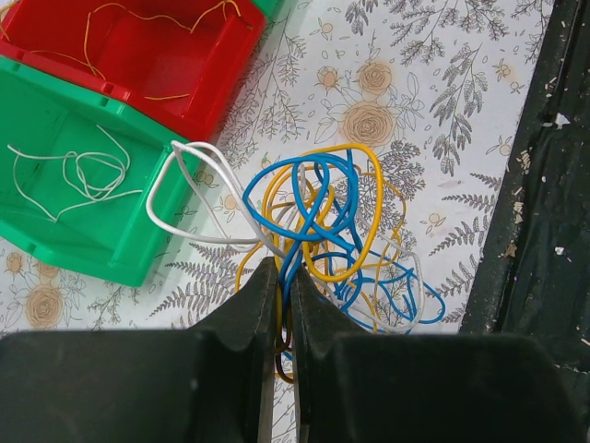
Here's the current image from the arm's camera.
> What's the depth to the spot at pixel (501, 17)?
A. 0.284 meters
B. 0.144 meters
A.
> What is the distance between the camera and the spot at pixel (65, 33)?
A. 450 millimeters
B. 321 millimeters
B.
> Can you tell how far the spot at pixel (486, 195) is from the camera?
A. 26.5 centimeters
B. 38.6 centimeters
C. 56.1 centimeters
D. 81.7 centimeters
A.
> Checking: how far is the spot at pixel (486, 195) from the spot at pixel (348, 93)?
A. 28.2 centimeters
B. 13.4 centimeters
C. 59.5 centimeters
B.
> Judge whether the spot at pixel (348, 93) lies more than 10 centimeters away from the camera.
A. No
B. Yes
B.
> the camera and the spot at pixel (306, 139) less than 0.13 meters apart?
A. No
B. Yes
A.
